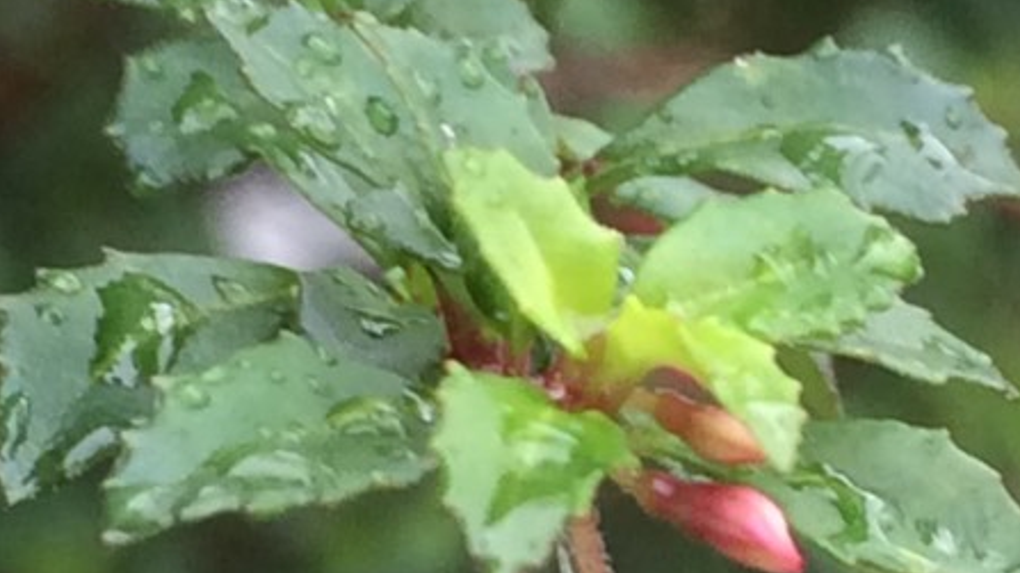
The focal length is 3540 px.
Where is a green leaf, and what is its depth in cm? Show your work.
Pixel: (829, 135)
Edges: (614, 140), (1007, 149)
Size in the image = sqrt((1007 - 614)^2 + (149 - 140)^2) = 393 px
Real size: about 1.0 cm
Distance = focal length * real size / size in the image = 3540 * 1.0 / 393 = 9.0 cm
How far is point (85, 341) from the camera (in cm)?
8.6
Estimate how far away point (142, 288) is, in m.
0.09
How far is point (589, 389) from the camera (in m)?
0.09
